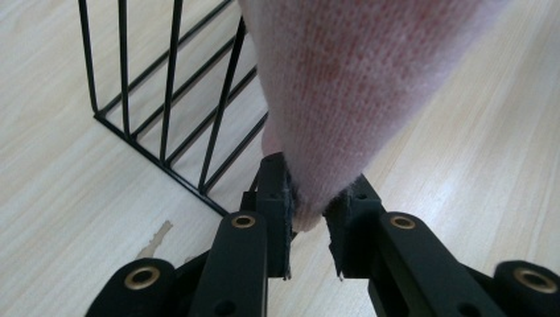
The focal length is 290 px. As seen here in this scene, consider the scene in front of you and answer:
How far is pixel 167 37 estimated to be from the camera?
237mm

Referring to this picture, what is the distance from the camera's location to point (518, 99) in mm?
239

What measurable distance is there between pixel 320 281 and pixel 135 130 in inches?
6.37

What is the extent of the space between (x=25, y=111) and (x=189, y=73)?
11.9 cm

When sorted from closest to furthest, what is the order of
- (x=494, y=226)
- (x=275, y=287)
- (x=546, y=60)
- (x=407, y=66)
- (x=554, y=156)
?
1. (x=407, y=66)
2. (x=275, y=287)
3. (x=494, y=226)
4. (x=554, y=156)
5. (x=546, y=60)

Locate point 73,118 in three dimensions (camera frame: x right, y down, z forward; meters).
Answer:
(-0.149, -0.029, 0.205)

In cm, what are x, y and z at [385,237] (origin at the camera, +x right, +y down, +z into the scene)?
(2.4, 1.8, 6.6)

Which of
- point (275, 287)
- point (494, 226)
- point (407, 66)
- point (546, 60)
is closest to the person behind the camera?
point (407, 66)

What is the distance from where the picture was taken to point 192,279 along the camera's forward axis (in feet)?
0.207

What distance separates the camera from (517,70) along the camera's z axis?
0.250 meters

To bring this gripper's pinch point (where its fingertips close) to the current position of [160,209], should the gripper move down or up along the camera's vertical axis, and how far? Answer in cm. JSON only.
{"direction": "down", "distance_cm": 2.6}

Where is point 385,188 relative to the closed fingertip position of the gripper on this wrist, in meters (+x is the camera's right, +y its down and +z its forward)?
(0.065, 0.013, 0.090)

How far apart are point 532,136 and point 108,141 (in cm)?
32.3

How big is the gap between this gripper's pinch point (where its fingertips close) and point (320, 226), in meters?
0.087

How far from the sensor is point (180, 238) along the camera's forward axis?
18.1cm

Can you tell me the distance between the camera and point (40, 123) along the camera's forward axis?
0.202 meters

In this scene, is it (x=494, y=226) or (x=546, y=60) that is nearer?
(x=494, y=226)

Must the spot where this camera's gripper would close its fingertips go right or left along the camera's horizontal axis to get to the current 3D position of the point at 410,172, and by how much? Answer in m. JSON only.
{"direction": "right", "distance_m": 0.085}

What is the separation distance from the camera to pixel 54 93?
212 millimetres

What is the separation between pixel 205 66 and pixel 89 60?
0.080 m

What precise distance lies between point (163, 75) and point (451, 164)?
230mm

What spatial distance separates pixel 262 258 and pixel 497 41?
1.027 feet

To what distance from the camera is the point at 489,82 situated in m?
0.243

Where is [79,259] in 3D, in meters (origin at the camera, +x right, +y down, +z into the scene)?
(-0.122, 0.061, 0.172)

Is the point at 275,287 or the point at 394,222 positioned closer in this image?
the point at 394,222

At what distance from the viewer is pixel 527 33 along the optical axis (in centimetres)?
26.6

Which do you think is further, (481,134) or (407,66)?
(481,134)
